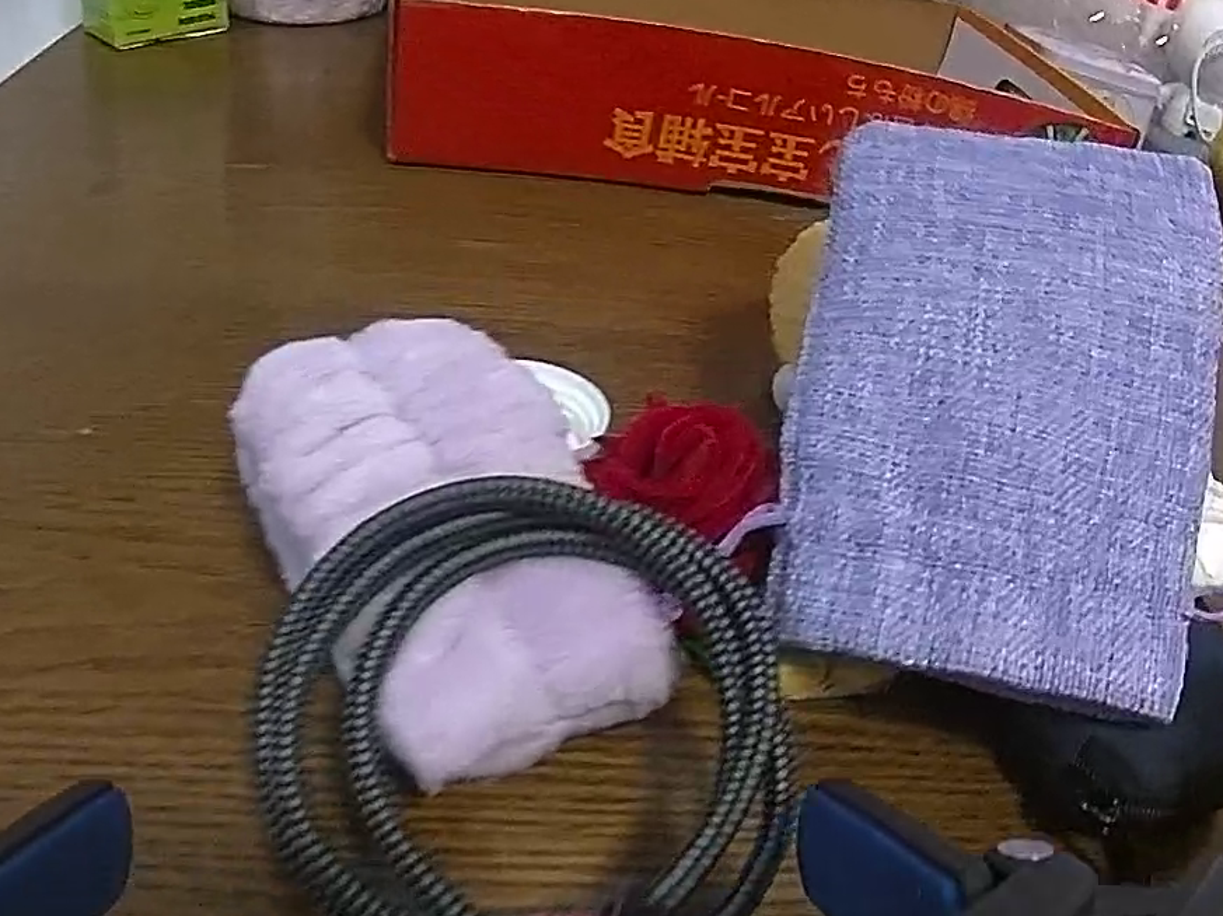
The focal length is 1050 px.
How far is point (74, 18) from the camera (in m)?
0.671
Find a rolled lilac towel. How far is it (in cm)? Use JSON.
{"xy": [413, 409], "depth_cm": 19.6}
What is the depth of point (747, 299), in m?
0.337
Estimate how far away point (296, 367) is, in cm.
20.5
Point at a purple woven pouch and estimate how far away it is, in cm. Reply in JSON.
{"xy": [1012, 425], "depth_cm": 18.7}
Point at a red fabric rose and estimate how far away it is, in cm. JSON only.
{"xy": [689, 460], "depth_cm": 21.1}
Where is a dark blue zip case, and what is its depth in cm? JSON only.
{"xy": [1159, 740], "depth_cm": 16.9}
